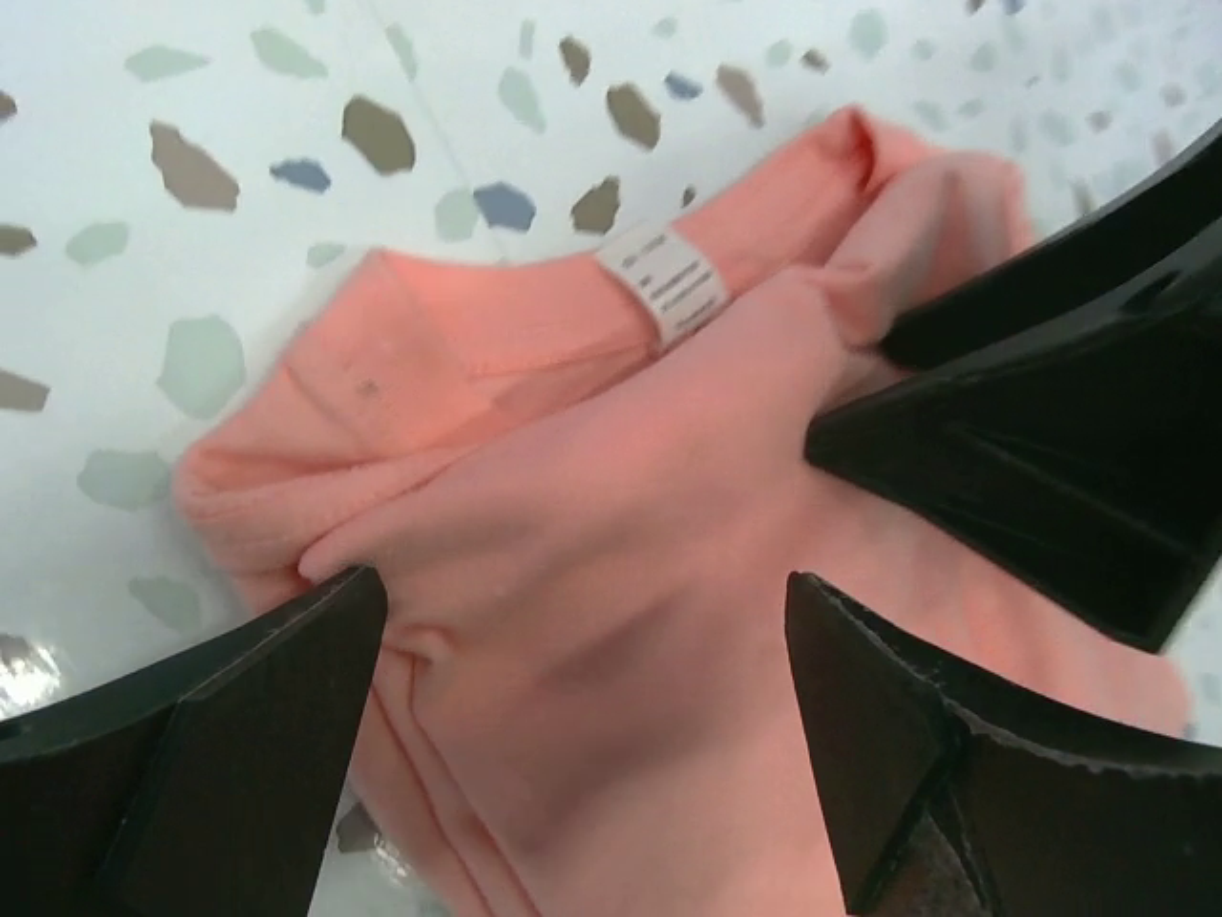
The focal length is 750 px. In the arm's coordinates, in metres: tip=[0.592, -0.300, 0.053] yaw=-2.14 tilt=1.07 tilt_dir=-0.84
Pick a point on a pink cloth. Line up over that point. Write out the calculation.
Pink cloth: pixel (583, 514)
Spot straight below the gripper: (568, 587)
Error right in the image ≈ 0.000 m
Error up in the image ≈ 0.014 m
Image right, in the arm's axes = (cos(yaw), sin(yaw)) = (cos(-2.14), sin(-2.14)) = (-0.539, -0.842)
Image up, in the arm's axes = (-sin(yaw), cos(yaw)) = (0.842, -0.539)
Move = error right * image right + error up * image up = 0.000 * (-0.539, -0.842) + 0.014 * (0.842, -0.539) = (0.012, -0.008) m
New position = tip + move = (0.592, -0.300) + (0.012, -0.008) = (0.604, -0.308) m
Distance to move = sqrt(0.012^2 + (-0.008)^2) = 0.014 m
Lined up before the move (within 0.02 m)? 0.014 < 0.02, so yes
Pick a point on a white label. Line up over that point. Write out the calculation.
White label: pixel (655, 262)
Spot straight below the gripper: (568, 587)
Error right in the image ≈ 0.028 m
Error up in the image ≈ 0.083 m
Image right, in the arm's axes = (cos(yaw), sin(yaw)) = (cos(-2.14), sin(-2.14)) = (-0.539, -0.842)
Image up, in the arm's axes = (-sin(yaw), cos(yaw)) = (0.842, -0.539)
Move = error right * image right + error up * image up = 0.028 * (-0.539, -0.842) + 0.083 * (0.842, -0.539) = (0.055, -0.068) m
New position = tip + move = (0.592, -0.300) + (0.055, -0.068) = (0.647, -0.368) m
Distance to move = sqrt(0.055^2 + (-0.068)^2) = 0.087 m
Lined up before the move (within 0.02 m)? 0.087 >= 0.02, so no
